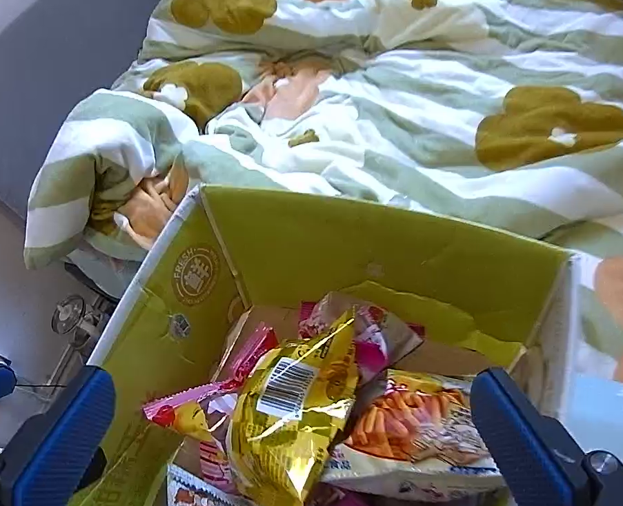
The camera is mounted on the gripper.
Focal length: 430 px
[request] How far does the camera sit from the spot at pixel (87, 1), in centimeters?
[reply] Approximately 89.2 centimeters.
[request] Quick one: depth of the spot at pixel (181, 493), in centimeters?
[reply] Approximately 20.1 centimeters.
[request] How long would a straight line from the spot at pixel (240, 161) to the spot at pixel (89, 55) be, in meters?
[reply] Approximately 0.721 meters.
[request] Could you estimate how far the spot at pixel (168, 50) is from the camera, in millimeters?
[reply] Approximately 892 millimeters.
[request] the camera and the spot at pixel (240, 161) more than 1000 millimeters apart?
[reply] No.
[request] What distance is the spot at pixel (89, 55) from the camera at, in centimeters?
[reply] Approximately 93.1 centimeters.
